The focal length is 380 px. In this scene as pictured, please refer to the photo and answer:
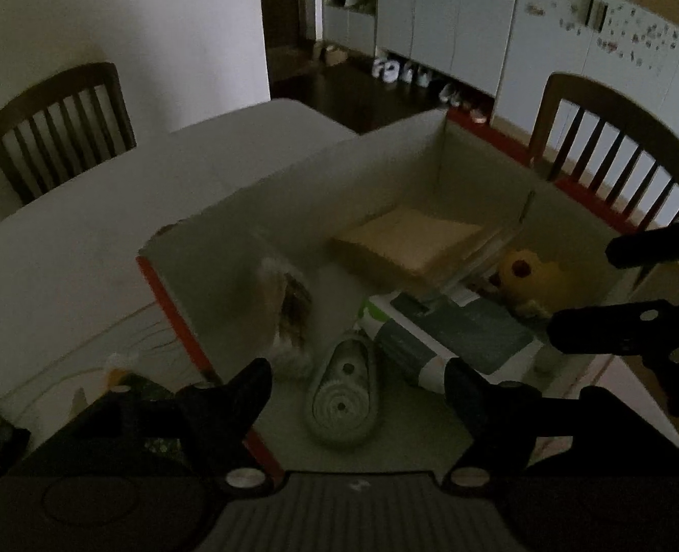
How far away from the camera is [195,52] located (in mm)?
1001

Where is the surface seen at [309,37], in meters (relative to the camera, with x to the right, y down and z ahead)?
(-0.268, -1.919, 2.656)

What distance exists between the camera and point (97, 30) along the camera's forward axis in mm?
753

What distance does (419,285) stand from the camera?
0.249 metres

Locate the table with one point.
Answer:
[55, 240]

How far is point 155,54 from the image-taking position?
36.36 inches

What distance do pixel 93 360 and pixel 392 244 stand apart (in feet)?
0.895

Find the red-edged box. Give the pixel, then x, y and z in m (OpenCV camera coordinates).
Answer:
[173,314], at (-0.085, 0.020, 0.184)

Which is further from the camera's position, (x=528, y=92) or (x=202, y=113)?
(x=528, y=92)

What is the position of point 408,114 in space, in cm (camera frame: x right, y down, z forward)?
(38.0, -90.4, 199.4)

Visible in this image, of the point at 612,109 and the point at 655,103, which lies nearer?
the point at 612,109

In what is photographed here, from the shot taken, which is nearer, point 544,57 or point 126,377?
point 126,377

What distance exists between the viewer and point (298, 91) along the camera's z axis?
2.189 metres

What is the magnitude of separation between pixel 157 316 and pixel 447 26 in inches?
84.59

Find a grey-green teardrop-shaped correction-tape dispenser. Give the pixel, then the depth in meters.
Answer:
(344,401), 0.249 meters

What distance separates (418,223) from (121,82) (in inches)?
42.96

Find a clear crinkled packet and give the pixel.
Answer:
(288, 312)

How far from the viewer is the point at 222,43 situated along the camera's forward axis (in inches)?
40.70

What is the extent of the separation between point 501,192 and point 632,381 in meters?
0.209

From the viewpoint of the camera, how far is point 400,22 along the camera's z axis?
6.504ft

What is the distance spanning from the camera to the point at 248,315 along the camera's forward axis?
11.68 inches
